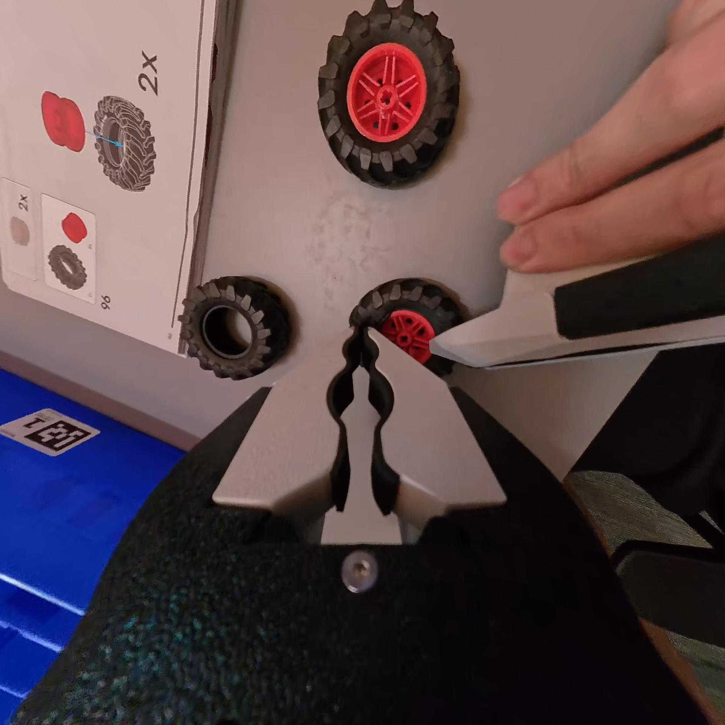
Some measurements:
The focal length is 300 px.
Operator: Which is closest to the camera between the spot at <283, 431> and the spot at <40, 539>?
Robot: The spot at <283, 431> is the nearer one.
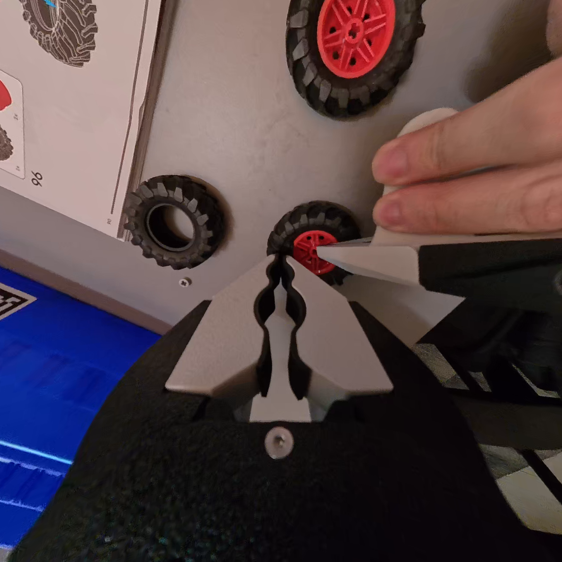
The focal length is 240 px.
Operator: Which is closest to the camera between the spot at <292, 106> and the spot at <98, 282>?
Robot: The spot at <292, 106> is the nearer one.
